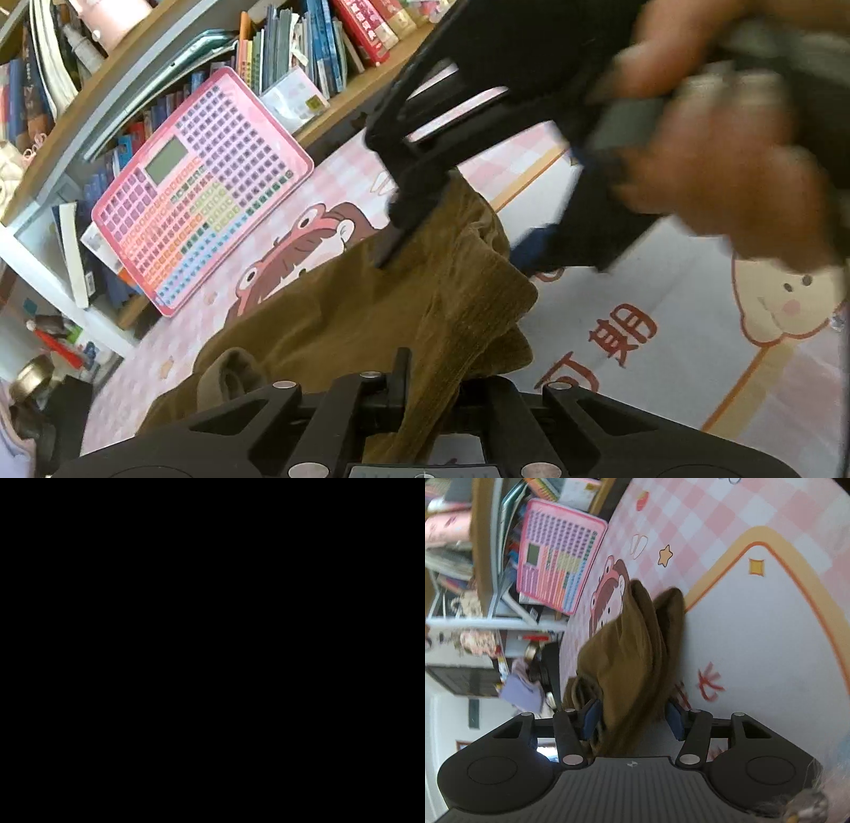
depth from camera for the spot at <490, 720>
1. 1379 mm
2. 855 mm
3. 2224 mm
3
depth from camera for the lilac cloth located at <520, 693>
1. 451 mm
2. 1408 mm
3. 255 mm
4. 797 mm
4
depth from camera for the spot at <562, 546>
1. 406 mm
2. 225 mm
1
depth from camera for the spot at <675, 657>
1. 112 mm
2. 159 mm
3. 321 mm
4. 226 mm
2
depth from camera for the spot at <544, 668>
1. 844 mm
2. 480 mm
1
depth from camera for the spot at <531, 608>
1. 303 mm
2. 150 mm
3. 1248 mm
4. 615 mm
4
